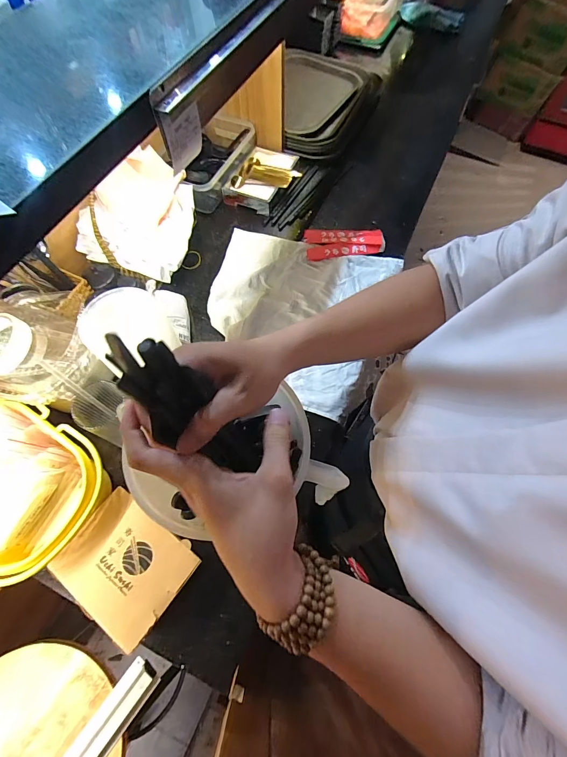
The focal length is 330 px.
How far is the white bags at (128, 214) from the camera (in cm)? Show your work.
Edges: (147, 145), (146, 278)
Real span: about 25.6 cm
Span in the image = sqrt((147 - 146)^2 + (278 - 145)^2) = 133 px
Distance = focal length * real span / span in the image = 330 * 25.6 / 133 = 63.5 cm
